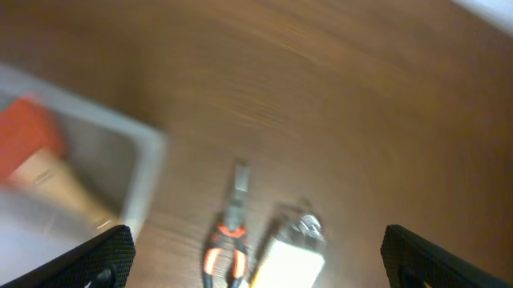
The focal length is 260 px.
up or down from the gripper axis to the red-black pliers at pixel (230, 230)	down
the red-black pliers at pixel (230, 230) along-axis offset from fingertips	18cm
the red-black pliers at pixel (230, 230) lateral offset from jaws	3cm left
